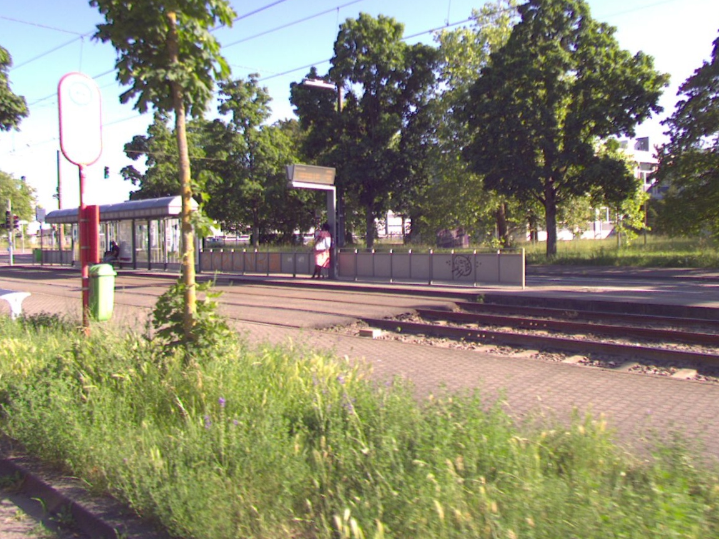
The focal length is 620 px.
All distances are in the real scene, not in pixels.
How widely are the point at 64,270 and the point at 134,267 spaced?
219 inches

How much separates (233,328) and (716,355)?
662cm

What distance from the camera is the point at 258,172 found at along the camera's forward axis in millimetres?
44676

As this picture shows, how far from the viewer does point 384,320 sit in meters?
11.4

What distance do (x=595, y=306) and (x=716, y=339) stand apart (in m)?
3.29

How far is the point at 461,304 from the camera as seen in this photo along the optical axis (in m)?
13.3

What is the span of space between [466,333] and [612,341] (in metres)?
2.10

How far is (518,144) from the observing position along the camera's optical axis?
27.1 m

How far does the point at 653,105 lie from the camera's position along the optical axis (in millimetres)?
26988

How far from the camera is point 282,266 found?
2127cm

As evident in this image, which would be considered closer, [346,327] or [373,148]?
[346,327]

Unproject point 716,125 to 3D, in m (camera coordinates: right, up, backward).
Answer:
(14.13, 5.51, -24.01)

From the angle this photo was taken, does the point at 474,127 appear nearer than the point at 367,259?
No

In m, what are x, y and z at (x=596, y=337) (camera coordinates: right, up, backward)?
(3.63, -1.01, -9.49)

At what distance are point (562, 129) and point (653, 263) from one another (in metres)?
10.3

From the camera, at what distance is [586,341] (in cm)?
915

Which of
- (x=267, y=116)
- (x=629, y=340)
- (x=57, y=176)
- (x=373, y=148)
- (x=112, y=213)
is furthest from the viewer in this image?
(x=57, y=176)

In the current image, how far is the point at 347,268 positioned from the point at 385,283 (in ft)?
4.61

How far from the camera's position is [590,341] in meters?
9.10

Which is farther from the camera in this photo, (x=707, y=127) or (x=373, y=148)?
(x=373, y=148)

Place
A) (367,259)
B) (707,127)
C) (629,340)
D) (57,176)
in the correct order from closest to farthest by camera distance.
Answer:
(629,340), (367,259), (707,127), (57,176)

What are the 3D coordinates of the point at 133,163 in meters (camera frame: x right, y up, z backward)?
(-19.94, 9.17, -55.47)

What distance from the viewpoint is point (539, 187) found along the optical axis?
26.8 metres
